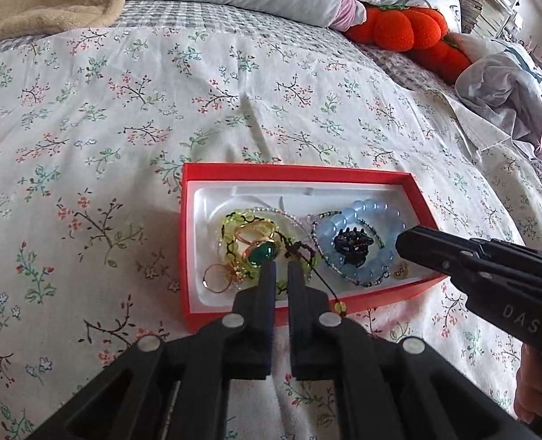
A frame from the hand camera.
Of the red box at x=293, y=171 and pixel x=190, y=244, the lower depth value goes to pixel x=190, y=244.
Between pixel x=289, y=105 and pixel x=340, y=156, the greater distance from the camera belongs to pixel x=289, y=105.
Looking through the camera, pixel x=96, y=160 is about twenty centimetres away.
Relative to pixel x=150, y=294, pixel x=338, y=205 is further back by three centimetres.
Measured from the camera, pixel x=206, y=105 is thirty centimetres away.
The Euclidean distance from the red box at x=293, y=171 to pixel x=289, y=105 measures twenty centimetres.
Pixel x=150, y=294 and pixel x=190, y=244 sit about five centimetres from each other.
The actual distance between pixel x=206, y=105 and pixel x=340, y=156 is close to seventeen centimetres.
